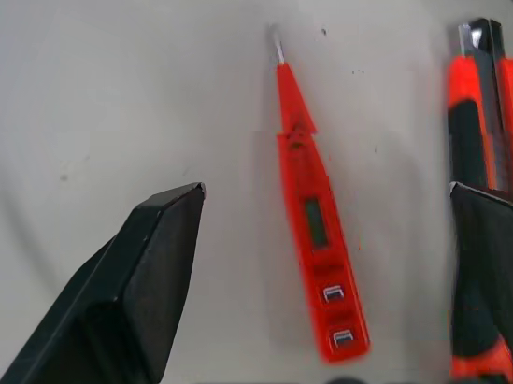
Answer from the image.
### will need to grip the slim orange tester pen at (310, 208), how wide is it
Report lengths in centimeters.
That'd be about 1.7 centimeters.

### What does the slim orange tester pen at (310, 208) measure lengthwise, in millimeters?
Maybe 109 millimeters.

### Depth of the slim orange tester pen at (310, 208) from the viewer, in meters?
I'd say 0.130 meters.

